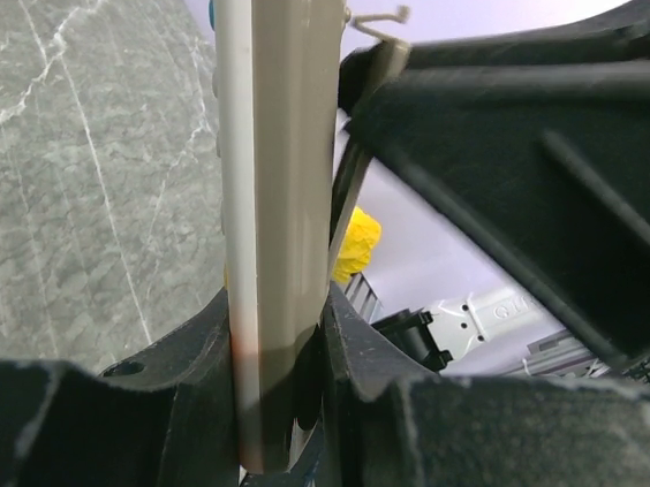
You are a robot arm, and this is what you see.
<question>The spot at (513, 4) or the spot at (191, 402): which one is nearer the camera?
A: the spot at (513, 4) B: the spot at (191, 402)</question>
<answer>B</answer>
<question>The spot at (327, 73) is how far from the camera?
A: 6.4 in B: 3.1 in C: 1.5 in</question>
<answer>B</answer>
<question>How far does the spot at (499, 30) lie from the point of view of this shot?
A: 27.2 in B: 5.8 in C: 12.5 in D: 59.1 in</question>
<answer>A</answer>
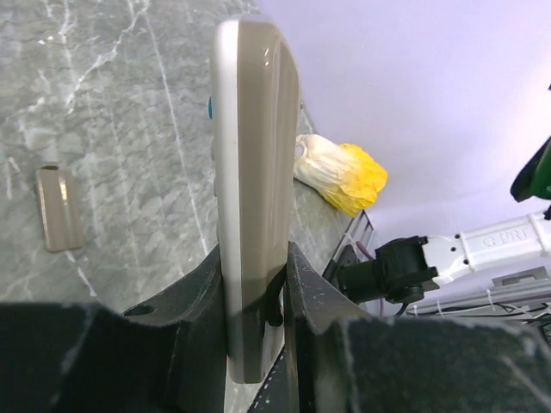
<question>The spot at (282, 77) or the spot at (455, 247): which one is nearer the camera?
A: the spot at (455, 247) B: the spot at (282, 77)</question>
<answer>B</answer>
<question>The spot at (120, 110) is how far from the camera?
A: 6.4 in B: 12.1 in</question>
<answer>B</answer>
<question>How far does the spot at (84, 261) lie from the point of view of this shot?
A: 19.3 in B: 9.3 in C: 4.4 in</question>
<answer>B</answer>
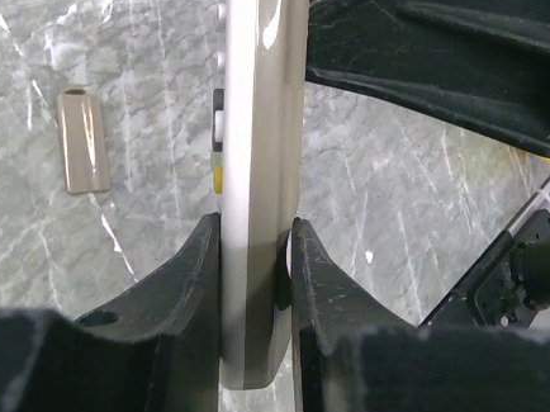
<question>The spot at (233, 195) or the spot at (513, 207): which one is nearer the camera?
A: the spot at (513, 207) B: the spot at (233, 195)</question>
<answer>B</answer>
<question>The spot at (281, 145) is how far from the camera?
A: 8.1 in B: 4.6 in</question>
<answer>B</answer>
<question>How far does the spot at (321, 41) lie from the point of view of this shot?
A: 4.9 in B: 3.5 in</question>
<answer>A</answer>
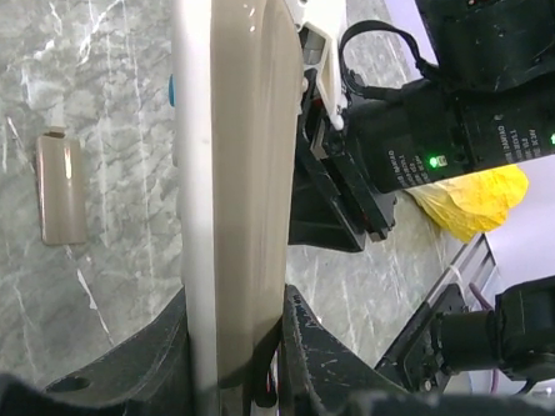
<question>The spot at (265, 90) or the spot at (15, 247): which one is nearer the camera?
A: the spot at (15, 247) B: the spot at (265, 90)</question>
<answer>B</answer>
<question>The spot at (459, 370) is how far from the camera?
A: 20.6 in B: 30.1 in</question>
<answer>A</answer>
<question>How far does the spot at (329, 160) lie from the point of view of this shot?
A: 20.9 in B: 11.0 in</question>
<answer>B</answer>
